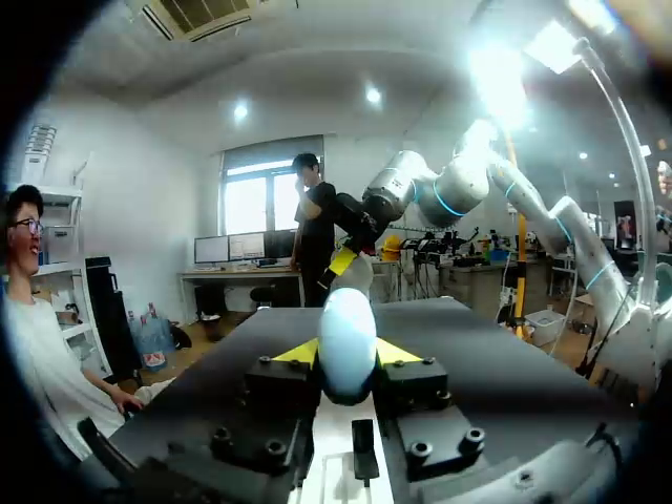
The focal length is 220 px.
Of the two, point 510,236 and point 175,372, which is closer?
point 175,372

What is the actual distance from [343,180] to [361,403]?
9.373ft

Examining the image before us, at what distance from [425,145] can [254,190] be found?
2543 millimetres

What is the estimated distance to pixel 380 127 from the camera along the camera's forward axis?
2.673 meters

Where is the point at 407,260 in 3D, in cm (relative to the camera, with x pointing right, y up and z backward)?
(73.7, -4.9, -255.8)

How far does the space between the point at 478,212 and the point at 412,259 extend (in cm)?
127.9

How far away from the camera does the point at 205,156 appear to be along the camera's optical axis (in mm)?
2720

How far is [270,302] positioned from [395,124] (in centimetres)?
272.7

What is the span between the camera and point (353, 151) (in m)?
2.784

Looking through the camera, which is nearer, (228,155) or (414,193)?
(414,193)

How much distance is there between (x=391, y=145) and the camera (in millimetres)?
2743

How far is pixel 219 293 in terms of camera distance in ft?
8.810

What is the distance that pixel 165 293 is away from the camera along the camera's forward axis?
1.950 meters

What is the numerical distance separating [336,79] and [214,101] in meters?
1.379

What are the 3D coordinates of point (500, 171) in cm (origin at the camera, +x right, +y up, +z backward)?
(48.8, 26.9, -53.6)

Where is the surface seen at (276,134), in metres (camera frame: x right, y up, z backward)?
(-0.959, 1.690, -2.627)

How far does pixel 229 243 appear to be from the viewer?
8.207 ft

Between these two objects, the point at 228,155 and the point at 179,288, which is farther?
the point at 228,155

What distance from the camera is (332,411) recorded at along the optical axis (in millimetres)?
230

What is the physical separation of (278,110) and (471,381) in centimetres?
288.8

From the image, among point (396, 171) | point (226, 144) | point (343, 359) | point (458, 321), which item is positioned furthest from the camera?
point (226, 144)

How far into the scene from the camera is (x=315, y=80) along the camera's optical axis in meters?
1.725

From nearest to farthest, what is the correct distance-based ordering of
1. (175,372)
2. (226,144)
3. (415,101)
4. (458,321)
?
(458,321), (175,372), (415,101), (226,144)
